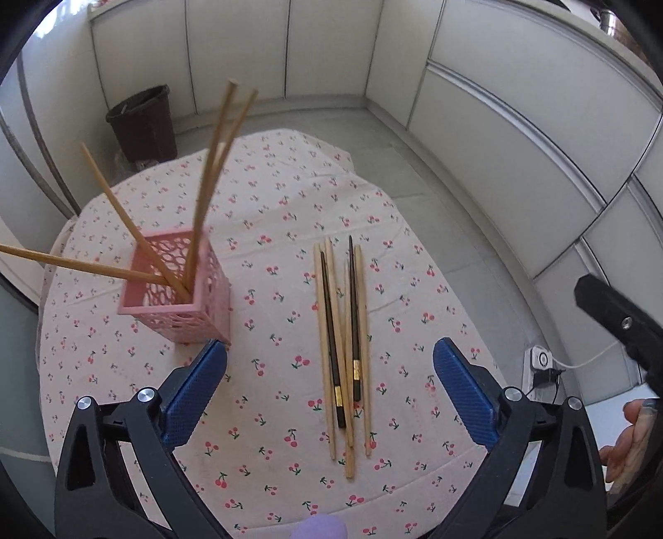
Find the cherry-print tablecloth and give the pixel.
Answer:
[289,186]

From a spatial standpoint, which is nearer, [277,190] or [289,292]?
[289,292]

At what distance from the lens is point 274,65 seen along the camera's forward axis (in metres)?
0.797

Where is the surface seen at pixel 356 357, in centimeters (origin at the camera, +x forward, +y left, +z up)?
(24.4, -2.5, -8.6)

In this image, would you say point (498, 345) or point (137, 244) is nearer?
point (137, 244)

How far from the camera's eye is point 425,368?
246mm

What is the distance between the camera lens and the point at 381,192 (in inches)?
15.45

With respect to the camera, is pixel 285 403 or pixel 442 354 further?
pixel 285 403

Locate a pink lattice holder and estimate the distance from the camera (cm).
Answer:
(182, 307), 15.4 cm

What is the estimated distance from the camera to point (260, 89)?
2.893 feet

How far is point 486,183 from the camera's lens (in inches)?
24.85

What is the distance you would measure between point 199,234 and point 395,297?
0.714 feet

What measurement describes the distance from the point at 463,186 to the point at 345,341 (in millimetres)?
722

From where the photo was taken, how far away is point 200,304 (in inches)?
6.22

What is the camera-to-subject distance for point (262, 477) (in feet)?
0.565

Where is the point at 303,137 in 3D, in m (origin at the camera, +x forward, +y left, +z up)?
(0.445, 0.054, 0.258)

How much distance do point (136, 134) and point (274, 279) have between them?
80.7 cm

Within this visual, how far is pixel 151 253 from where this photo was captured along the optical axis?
0.586ft

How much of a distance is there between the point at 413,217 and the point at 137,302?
0.730 m
